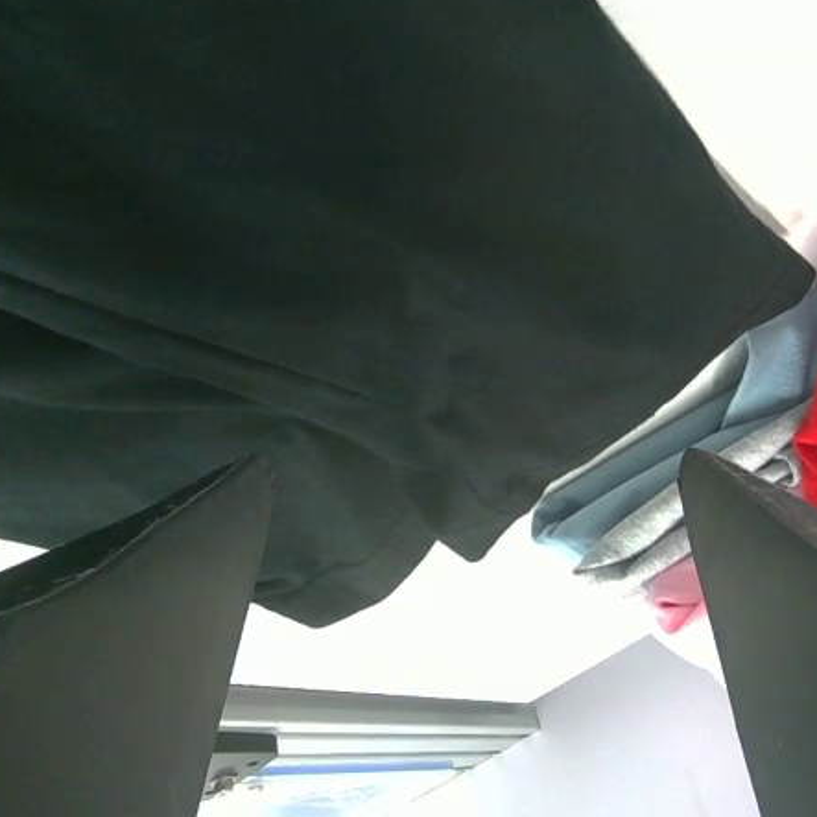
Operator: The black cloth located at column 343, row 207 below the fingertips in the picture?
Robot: Nope.
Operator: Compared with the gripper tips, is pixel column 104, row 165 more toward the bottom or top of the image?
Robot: Pixel column 104, row 165 is closer to the top edge than the gripper tips.
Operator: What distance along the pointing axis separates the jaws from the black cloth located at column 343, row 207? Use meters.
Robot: The black cloth located at column 343, row 207 lies ahead of the gripper tips, along the gripper axis, by 0.033 m.
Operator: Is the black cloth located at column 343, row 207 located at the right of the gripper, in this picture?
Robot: nope
